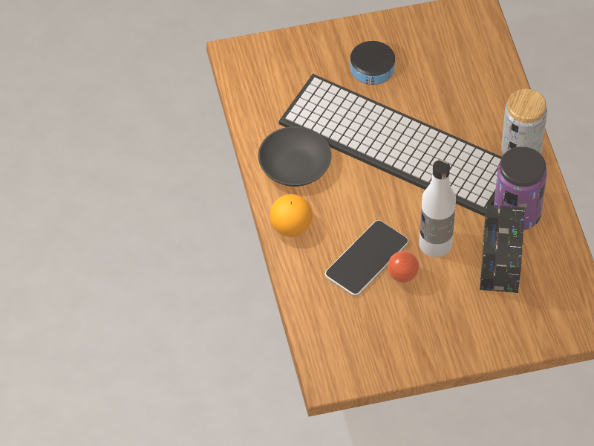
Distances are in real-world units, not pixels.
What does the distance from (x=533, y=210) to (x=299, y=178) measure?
0.438 m

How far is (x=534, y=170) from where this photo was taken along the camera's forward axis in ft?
15.342

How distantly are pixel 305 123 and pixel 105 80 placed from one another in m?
1.043

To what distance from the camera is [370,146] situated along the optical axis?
15.994 feet

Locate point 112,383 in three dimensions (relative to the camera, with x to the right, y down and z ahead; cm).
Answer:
(-37.7, 32.7, 537.8)

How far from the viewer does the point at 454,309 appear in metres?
4.681

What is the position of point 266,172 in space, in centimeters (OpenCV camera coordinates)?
(-5.5, -9.3, 483.1)

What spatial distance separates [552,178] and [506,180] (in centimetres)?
20.0

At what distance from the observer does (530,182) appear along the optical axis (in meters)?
4.664

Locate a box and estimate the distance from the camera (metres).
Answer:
(502,248), 4.661 metres

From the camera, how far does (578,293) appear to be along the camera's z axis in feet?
15.426

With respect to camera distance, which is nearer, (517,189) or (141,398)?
(517,189)

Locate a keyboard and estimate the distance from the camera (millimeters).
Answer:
[393,141], 4878 millimeters

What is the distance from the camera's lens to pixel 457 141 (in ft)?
16.018

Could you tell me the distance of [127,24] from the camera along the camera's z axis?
5.932 m

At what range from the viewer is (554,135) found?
226.38 inches

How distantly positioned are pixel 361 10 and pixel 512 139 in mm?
1219

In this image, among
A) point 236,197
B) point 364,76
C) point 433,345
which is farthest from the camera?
point 236,197

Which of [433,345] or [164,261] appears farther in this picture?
[164,261]
